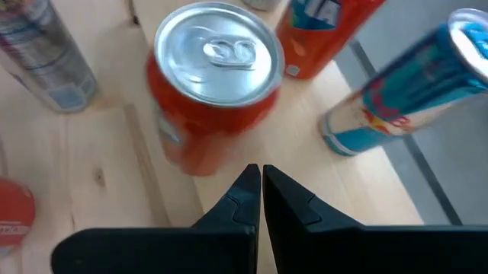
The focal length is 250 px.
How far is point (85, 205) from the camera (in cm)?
21.9
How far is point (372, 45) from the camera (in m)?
1.644
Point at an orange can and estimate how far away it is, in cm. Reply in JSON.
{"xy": [319, 23], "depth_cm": 19.2}
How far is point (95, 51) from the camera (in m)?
0.272
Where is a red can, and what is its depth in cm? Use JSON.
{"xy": [216, 63], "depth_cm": 9.9}
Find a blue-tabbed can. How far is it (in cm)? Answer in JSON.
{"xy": [436, 75], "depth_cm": 13.9}
